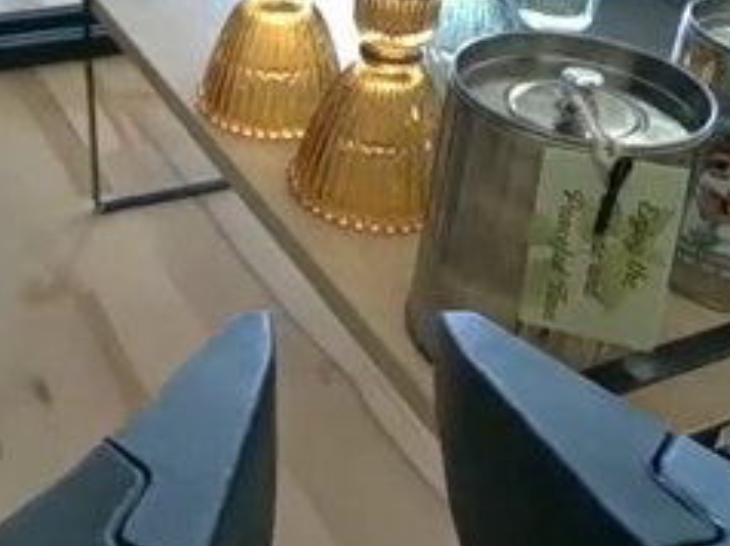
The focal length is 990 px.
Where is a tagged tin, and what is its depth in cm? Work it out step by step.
Position in the image: (575, 115)
Edge pixels: (433, 180), (680, 225)
Span in pixels = sqrt((680 - 433)**2 + (225 - 180)**2) = 251 px
True span ~ 7.1 cm
Distance = focal length * true span / span in pixels = 990 * 7.1 / 251 = 28.0 cm
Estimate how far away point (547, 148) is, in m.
0.25
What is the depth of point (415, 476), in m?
0.47
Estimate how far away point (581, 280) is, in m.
0.26
